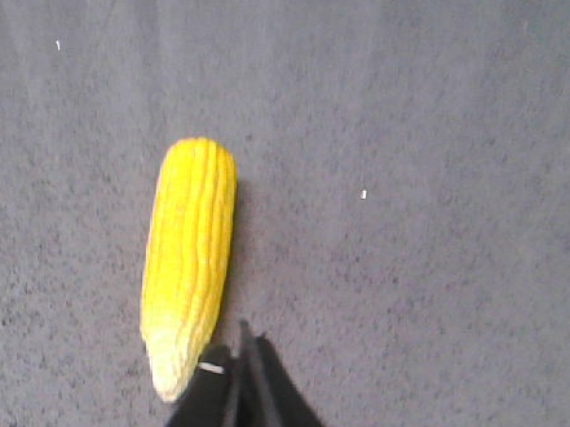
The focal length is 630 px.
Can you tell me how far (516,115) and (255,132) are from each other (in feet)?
0.707

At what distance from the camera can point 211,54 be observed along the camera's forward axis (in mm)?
580

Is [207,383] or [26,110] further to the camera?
[26,110]

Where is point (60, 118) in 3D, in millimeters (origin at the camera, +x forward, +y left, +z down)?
(495, 179, -76)

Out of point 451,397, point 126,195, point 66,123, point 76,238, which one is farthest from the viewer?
point 66,123

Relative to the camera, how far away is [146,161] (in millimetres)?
465

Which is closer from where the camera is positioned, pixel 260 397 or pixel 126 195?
pixel 260 397

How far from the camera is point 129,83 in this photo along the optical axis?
0.537 metres

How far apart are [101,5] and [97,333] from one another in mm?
402

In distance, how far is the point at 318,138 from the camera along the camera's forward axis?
1.643 feet

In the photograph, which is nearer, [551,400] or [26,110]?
[551,400]

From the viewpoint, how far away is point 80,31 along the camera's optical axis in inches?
23.38

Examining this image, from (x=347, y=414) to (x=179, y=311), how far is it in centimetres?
10.2

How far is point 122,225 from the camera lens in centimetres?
41.6

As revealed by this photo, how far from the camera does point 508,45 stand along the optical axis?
626 mm

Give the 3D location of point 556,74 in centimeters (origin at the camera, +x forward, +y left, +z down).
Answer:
(59.4, -23.9, -12.4)

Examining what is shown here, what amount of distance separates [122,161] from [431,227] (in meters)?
0.224

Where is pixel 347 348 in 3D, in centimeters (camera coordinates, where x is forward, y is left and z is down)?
(36.2, -3.5, 7.6)

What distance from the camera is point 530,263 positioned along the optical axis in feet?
1.383

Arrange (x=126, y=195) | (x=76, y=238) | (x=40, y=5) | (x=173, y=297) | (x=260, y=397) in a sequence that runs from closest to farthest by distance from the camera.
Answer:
(x=260, y=397)
(x=173, y=297)
(x=76, y=238)
(x=126, y=195)
(x=40, y=5)

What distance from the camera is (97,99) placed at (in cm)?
51.6

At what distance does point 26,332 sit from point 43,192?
118 mm

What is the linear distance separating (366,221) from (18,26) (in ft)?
1.283
